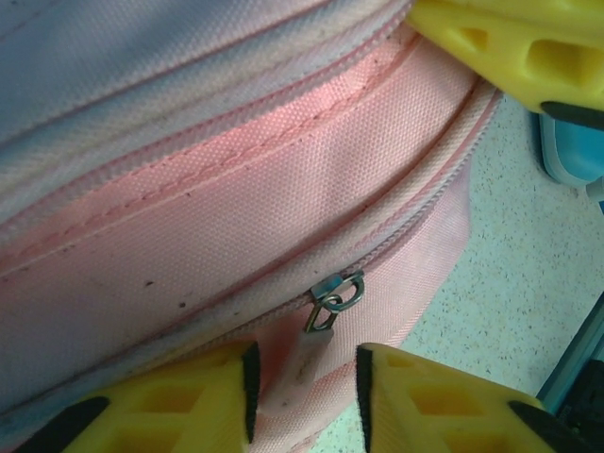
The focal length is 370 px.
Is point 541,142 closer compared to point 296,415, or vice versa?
point 296,415

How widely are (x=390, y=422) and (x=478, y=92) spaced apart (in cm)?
6.9

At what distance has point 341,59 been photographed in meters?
0.060

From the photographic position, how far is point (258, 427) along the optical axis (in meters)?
0.096

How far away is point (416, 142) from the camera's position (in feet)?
0.257

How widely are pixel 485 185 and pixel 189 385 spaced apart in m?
0.339

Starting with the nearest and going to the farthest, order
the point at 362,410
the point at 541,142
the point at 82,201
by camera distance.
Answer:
the point at 82,201, the point at 362,410, the point at 541,142

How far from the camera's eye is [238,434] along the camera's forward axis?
0.231 feet

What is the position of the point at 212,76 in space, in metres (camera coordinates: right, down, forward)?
(-0.013, -0.021, 0.053)

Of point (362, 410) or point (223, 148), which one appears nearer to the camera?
point (223, 148)

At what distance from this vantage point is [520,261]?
0.350 metres

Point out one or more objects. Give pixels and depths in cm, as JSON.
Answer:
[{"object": "student bag", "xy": [236, 217], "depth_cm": 6.8}, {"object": "speckled table", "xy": [510, 283], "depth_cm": 33.6}, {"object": "small metal slider", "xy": [336, 291], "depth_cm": 8.0}]

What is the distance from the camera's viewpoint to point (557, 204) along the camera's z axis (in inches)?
15.86

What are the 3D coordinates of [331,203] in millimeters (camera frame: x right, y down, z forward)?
(6, -5, 74)

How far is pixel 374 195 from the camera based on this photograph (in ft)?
0.255

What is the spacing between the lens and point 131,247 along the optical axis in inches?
2.48

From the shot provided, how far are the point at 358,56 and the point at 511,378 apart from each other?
0.348 meters

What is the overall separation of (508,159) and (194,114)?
0.387 m
